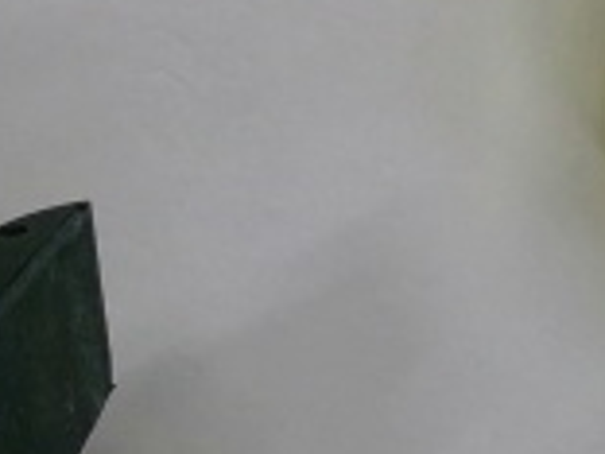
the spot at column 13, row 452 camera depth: 3.1 inches
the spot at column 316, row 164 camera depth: 6.5 inches
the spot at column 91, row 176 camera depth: 5.7 inches
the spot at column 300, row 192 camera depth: 6.3 inches
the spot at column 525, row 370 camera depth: 6.2 inches
